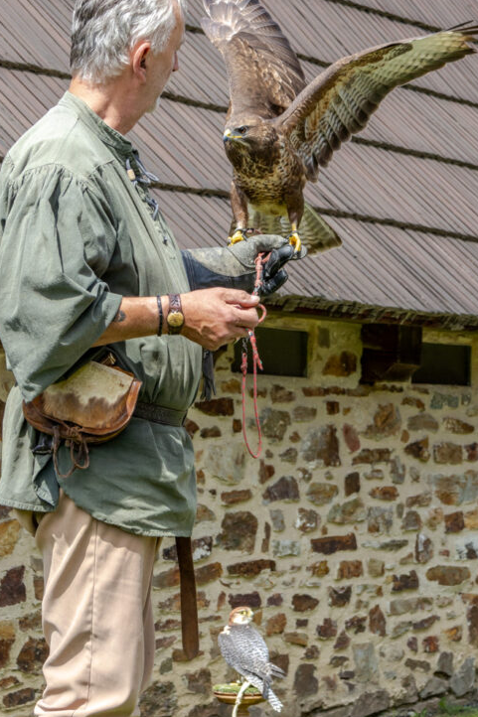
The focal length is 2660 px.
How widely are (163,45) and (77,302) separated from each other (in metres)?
0.69

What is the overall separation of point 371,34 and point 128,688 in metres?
9.55

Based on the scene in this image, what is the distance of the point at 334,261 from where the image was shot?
37.3 ft

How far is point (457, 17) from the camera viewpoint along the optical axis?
15.5m

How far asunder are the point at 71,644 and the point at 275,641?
7422mm

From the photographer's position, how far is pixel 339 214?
12043 millimetres

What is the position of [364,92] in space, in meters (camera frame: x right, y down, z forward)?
(0.42, -0.90, 9.00)

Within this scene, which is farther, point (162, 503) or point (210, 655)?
point (210, 655)

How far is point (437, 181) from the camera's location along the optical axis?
13.6 meters

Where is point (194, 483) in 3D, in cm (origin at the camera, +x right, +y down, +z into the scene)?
(-9, 26, 555)

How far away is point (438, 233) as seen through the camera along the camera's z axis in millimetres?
12876

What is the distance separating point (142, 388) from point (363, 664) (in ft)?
26.5

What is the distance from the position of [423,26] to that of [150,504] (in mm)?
10118

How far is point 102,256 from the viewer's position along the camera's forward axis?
16.7 ft

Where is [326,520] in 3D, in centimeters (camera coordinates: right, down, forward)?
(43, 79, 1292)

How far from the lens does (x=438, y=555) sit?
14.1 metres

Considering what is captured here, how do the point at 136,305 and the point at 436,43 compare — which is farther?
the point at 436,43

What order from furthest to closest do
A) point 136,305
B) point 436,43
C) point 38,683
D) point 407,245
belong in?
point 407,245 → point 38,683 → point 436,43 → point 136,305

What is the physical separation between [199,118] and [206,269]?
5770 mm

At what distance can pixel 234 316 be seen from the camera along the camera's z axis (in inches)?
201

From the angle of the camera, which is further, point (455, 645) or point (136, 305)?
point (455, 645)

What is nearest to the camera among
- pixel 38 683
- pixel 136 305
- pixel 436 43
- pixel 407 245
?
pixel 136 305

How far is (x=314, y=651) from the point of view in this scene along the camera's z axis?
1275 cm
